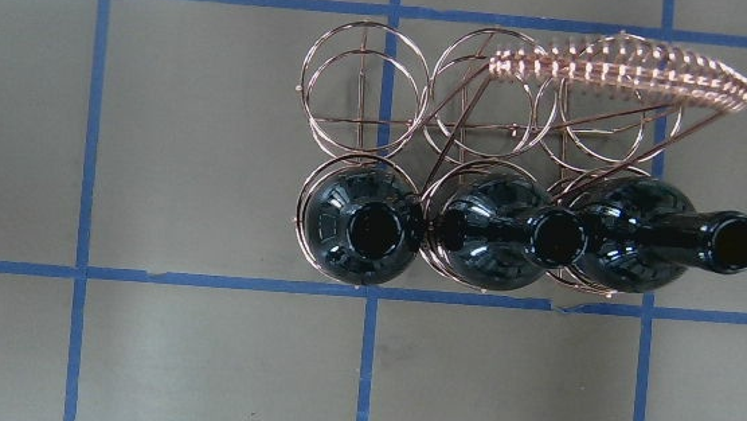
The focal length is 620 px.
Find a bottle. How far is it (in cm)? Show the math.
Location: (648, 234)
Edge pixels: (665, 183), (670, 280)
Size in the image = √((670 − 665)² + (280 − 183)²) = 97 px
Actual size ≈ 5.7 cm
Distance from the camera = focal length × actual size ÷ size in the image = 620 × 5.7 ÷ 97 = 36.4 cm
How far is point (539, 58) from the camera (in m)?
0.209
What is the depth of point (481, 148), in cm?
53.1
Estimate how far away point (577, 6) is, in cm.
53.4
